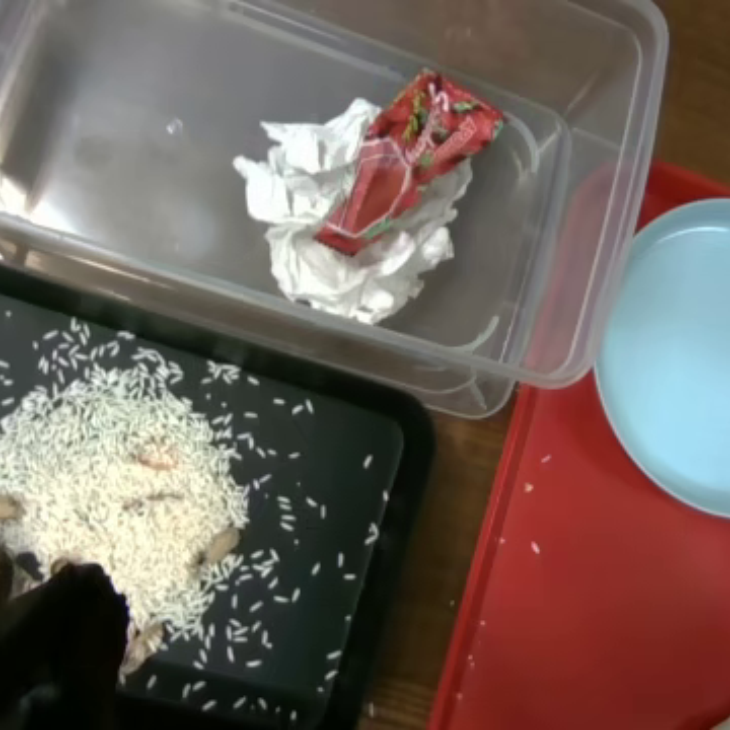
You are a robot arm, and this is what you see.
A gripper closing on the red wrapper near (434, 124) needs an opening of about 3.9cm.
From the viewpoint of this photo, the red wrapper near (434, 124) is 35.3cm away.
